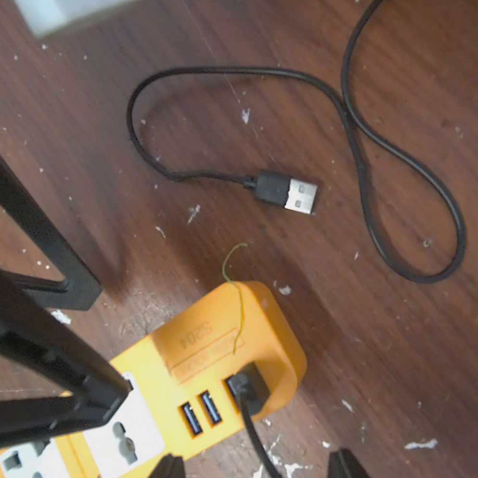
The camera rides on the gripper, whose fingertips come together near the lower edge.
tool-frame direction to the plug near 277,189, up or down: up
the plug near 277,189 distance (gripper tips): 4.1in
